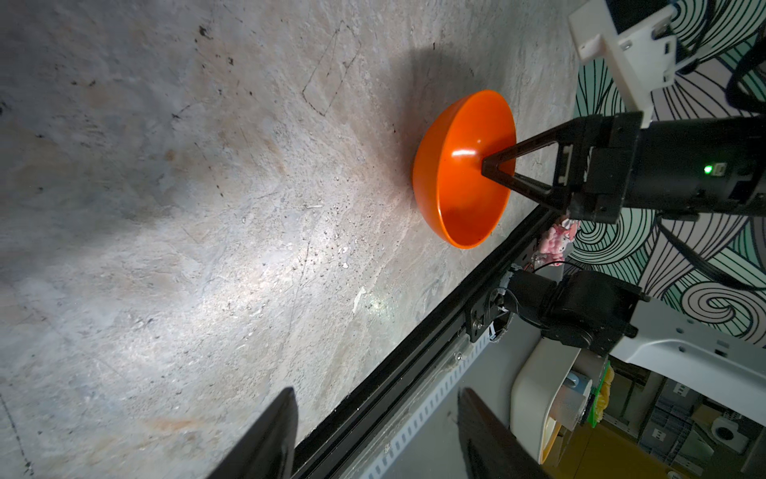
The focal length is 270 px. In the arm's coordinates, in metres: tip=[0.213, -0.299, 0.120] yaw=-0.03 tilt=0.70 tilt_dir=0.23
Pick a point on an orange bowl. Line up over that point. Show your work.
Orange bowl: pixel (461, 200)
Spot straight below the gripper: (264, 287)
Error right in the image ≈ 0.178 m
Error up in the image ≈ 0.040 m
Image right, in the arm's axes = (cos(yaw), sin(yaw)) = (cos(-0.03), sin(-0.03)) = (1.000, -0.030)
Image up, in the arm's axes = (-sin(yaw), cos(yaw)) = (0.030, 1.000)
Move = error right × image right + error up × image up = 0.178 × (1.000, -0.030) + 0.040 × (0.030, 1.000) = (0.179, 0.035) m
Goal = tip + move = (0.213, -0.299) + (0.179, 0.035) = (0.392, -0.264) m
Length of the move = √(0.179² + 0.035²) = 0.182 m
Lined up before the move (within 0.02 m)? 0.182 ≥ 0.02, so no
